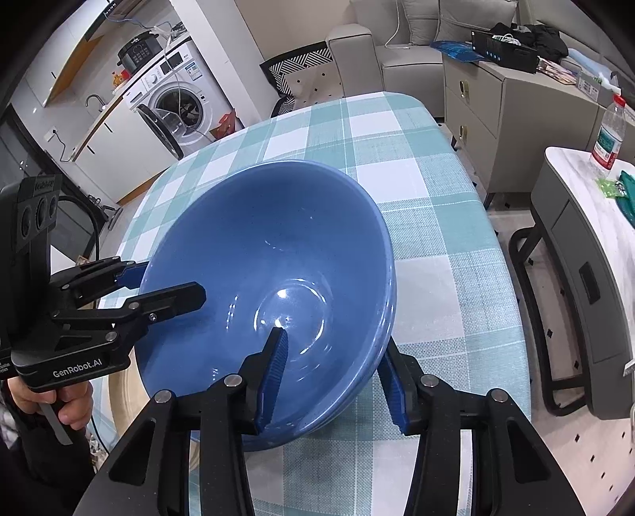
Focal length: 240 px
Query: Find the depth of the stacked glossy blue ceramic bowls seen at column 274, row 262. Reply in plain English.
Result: That's 0.188 metres.
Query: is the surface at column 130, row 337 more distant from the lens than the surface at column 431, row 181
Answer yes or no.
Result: no
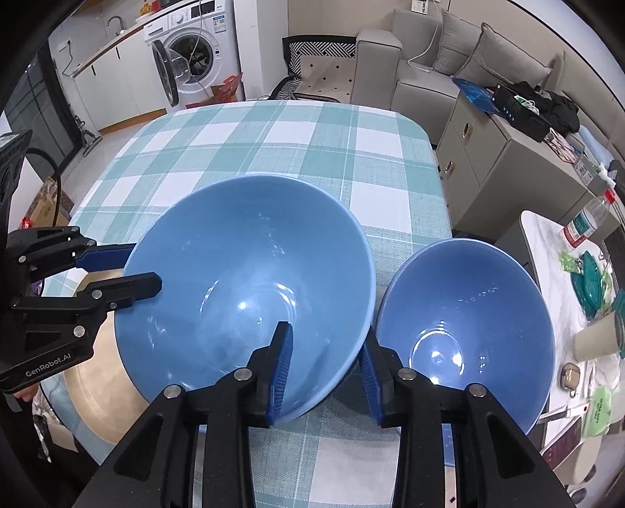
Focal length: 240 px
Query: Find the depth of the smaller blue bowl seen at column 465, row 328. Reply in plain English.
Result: That's 0.190 metres.
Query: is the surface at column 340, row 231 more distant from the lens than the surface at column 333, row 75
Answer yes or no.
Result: no
